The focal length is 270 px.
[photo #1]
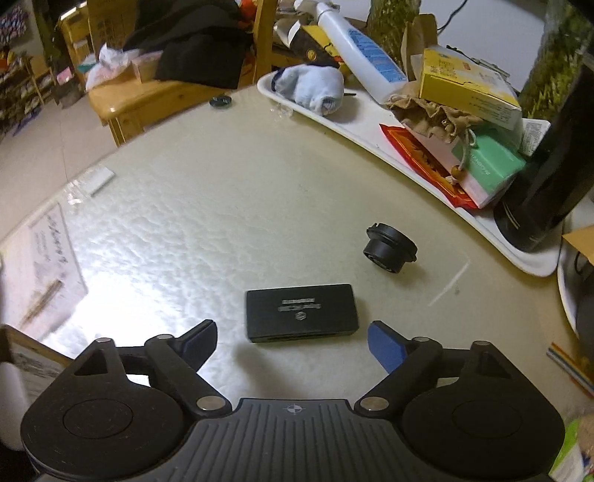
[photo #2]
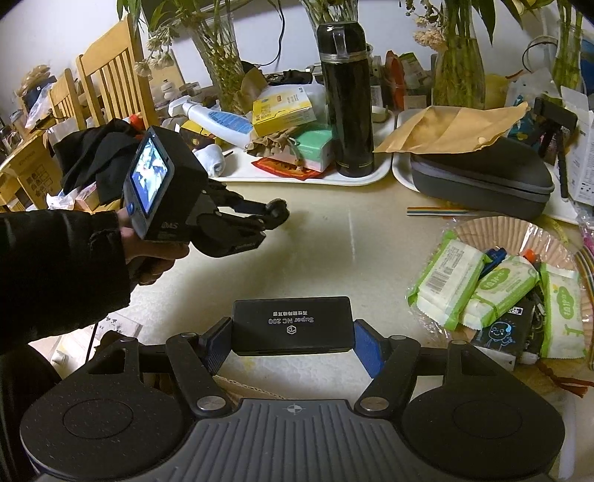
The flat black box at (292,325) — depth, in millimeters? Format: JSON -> {"value_mm": 142}
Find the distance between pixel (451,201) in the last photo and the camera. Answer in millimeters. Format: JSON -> {"value_mm": 311}
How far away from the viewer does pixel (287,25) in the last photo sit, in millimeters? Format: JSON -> {"value_mm": 769}
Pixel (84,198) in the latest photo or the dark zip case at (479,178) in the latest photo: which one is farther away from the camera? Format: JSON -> {"value": "pixel (84,198) in the latest photo"}
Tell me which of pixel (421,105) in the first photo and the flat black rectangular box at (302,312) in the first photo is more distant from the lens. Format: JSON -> {"value": "pixel (421,105) in the first photo"}
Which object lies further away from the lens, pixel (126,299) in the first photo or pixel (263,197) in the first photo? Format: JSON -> {"value": "pixel (263,197) in the first photo"}
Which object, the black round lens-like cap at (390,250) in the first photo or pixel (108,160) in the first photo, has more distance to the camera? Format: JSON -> {"value": "pixel (108,160) in the first photo"}
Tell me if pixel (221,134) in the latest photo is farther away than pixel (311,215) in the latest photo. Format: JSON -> {"value": true}
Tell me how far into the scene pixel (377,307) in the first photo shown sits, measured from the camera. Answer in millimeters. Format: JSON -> {"value_mm": 185}
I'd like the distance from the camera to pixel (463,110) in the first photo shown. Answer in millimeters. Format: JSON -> {"value_mm": 191}
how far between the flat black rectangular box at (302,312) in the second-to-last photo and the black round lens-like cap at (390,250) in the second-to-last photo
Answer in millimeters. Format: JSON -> {"value_mm": 70}
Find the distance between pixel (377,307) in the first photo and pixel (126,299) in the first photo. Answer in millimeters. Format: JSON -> {"value_mm": 186}
